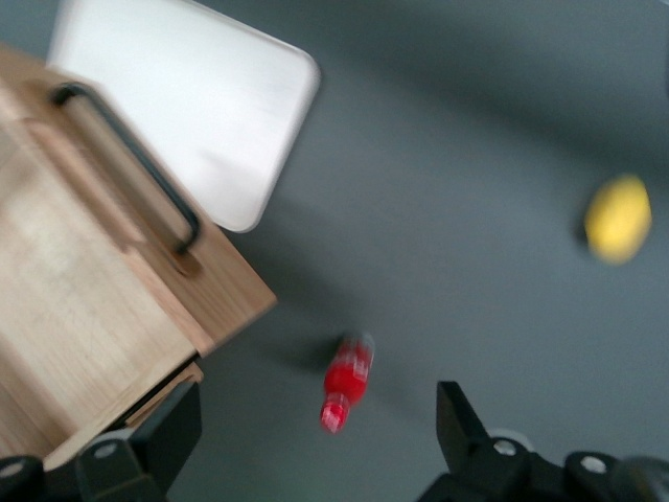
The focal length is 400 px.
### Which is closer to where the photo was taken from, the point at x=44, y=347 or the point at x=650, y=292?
The point at x=44, y=347 is in front.

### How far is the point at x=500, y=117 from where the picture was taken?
Approximately 52.2 centimeters.

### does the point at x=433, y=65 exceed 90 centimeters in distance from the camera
No

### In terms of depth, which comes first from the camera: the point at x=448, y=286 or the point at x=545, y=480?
That would be the point at x=545, y=480.

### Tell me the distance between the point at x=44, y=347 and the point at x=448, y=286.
Around 47.4 centimeters.

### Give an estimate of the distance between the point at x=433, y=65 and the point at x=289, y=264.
Close to 33.6 centimeters.

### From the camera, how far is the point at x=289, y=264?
It's about 59.6 centimeters away.

